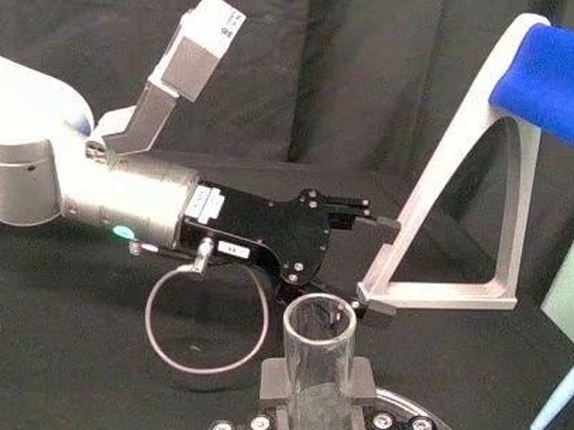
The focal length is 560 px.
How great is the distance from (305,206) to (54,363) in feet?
0.685

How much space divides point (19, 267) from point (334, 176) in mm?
470

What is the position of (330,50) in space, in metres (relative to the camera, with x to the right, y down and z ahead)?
(0.062, -0.234, 0.780)

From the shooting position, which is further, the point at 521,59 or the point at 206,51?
the point at 521,59

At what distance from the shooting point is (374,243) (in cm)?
65.1

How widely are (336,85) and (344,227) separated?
43.8 centimetres

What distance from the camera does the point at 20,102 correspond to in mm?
352

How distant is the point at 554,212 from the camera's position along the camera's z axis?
2.946 ft

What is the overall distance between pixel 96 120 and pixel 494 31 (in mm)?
580

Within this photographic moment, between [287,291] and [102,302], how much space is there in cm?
18.3

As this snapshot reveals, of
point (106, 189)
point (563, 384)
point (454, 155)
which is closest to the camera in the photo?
point (563, 384)

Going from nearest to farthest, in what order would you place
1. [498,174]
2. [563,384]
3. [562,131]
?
[563,384]
[562,131]
[498,174]

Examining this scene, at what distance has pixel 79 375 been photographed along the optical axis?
38.4cm

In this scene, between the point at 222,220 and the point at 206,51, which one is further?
the point at 222,220

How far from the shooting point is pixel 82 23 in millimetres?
716

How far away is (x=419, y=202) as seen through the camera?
49.4cm

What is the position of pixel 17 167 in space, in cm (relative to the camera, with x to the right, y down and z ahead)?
(-17.1, -3.0, 34.6)

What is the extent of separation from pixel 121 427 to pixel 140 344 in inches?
3.09

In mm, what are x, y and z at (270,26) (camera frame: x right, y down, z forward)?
(-23, -255, 739)

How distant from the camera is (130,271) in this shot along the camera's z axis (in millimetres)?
504

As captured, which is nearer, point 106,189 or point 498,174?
point 106,189

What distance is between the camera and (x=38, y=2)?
700 mm

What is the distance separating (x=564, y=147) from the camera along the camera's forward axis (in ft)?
2.803
